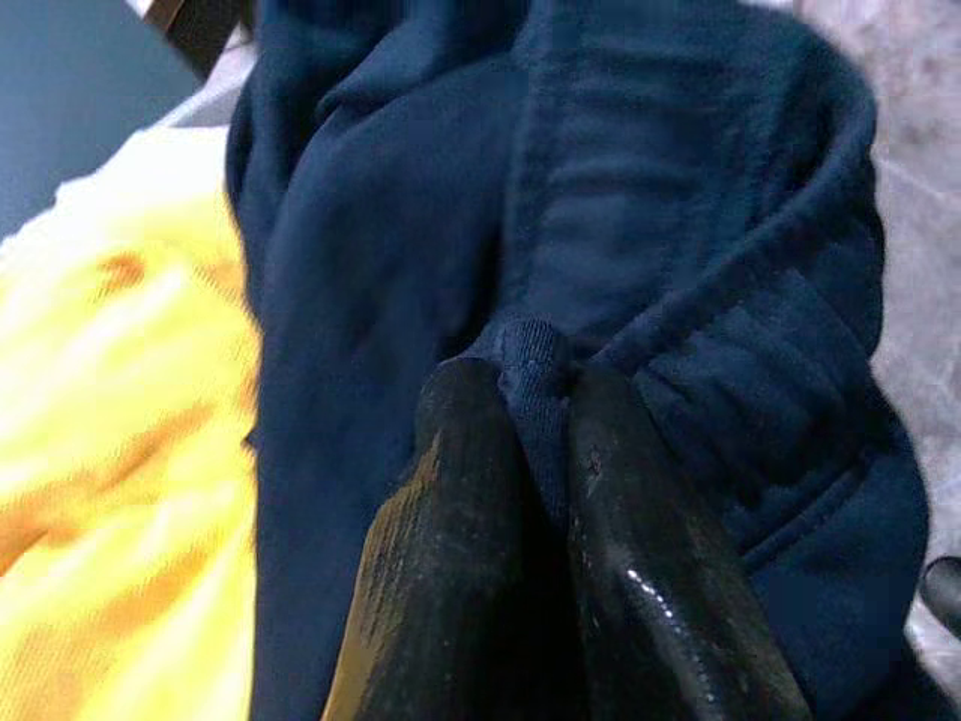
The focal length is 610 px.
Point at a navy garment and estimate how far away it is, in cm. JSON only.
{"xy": [545, 188], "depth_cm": 11.5}
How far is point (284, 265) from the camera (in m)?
0.13
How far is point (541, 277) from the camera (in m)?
0.11
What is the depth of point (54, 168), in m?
0.29
